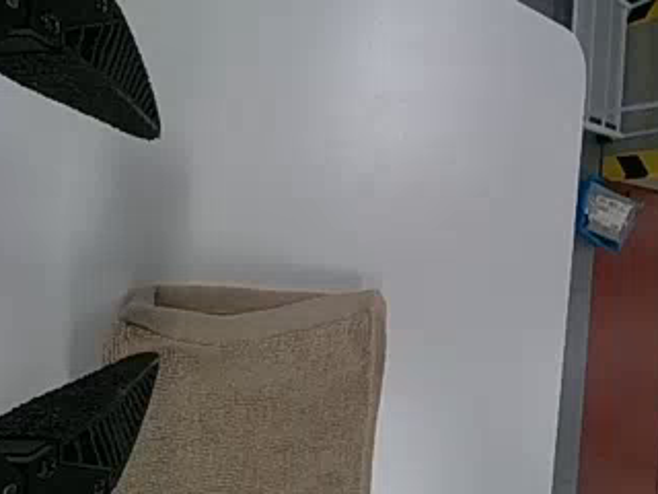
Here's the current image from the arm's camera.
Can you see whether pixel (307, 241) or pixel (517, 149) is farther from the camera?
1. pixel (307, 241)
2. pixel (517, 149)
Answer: 2.
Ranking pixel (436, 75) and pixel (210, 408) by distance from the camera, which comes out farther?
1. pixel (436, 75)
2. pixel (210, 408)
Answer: 1.
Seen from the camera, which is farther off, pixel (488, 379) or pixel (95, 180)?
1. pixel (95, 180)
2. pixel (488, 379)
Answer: 2.
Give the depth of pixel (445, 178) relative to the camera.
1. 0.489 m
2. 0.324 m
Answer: 2.
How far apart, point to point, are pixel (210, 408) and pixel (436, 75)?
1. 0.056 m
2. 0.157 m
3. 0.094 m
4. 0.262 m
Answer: 4.
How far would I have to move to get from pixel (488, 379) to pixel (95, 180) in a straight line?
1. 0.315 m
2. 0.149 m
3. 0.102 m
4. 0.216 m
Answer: 1.
